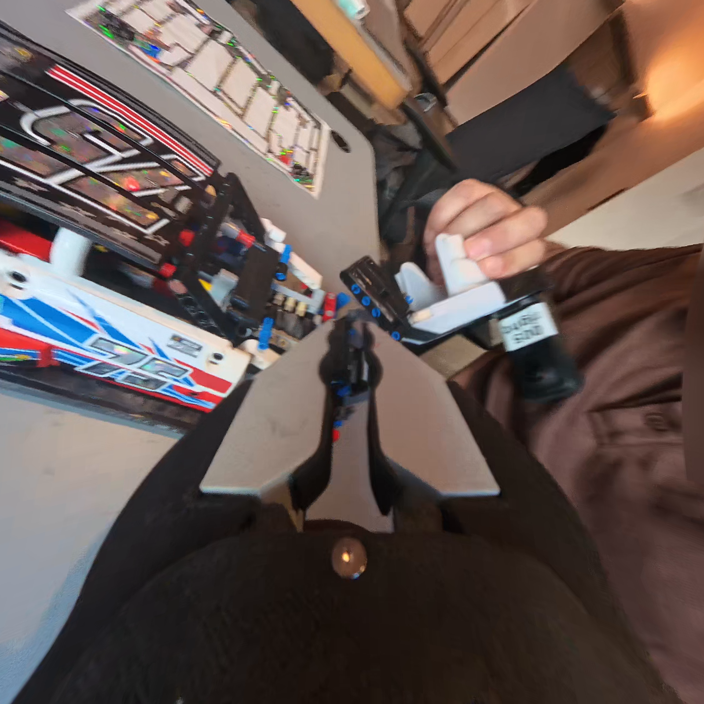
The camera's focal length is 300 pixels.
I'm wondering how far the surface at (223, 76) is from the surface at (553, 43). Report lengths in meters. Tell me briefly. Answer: I get 5.883 metres.
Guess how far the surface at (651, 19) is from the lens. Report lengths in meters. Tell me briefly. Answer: 3.431 metres, roughly.
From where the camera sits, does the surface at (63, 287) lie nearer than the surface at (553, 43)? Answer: yes
